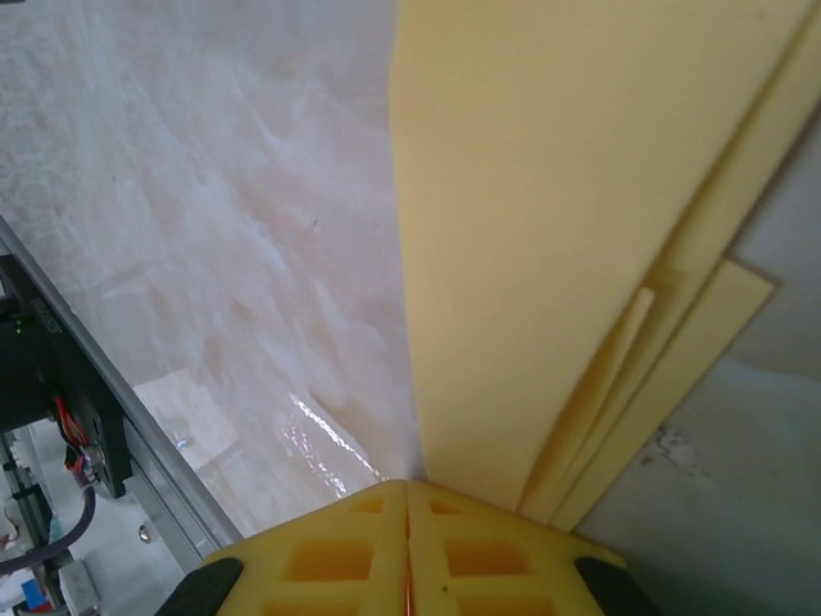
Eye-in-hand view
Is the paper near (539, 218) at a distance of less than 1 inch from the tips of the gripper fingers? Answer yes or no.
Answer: no
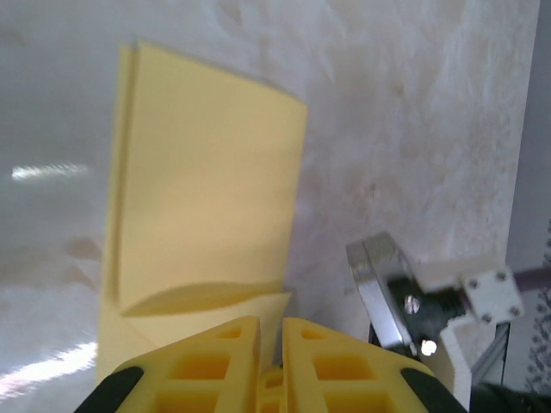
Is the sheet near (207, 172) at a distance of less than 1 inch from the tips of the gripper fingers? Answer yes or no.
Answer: no
